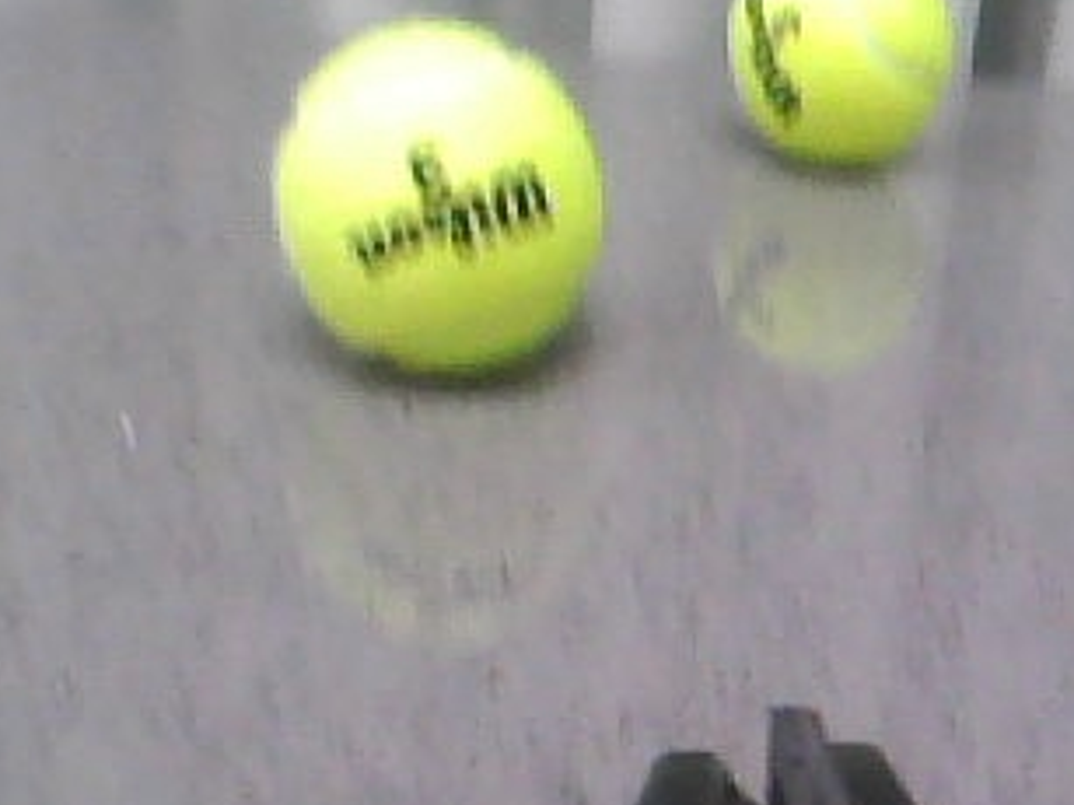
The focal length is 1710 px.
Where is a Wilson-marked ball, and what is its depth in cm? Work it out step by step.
Location: (442, 208)
Opposite edges: (439, 22), (439, 372)
Span in the image = 372 − 22 = 350 px
Actual span ≈ 7.2 cm
Depth = focal length × actual span / span in the image = 1710 × 7.2 / 350 = 35.2 cm
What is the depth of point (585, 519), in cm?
31.5
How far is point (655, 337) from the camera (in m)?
0.394
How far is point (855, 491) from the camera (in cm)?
33.4
